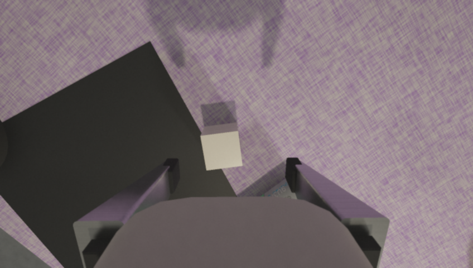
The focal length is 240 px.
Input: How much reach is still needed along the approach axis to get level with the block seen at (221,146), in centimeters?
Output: approximately 5.9 centimeters
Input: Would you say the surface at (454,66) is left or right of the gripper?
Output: right
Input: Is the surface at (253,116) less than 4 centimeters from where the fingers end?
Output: no
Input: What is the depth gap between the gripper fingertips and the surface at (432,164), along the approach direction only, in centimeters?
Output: approximately 9.0 centimeters
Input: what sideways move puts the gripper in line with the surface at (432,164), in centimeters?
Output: right: 20.1 centimeters
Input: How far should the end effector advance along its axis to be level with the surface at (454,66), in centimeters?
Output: approximately 9.4 centimeters
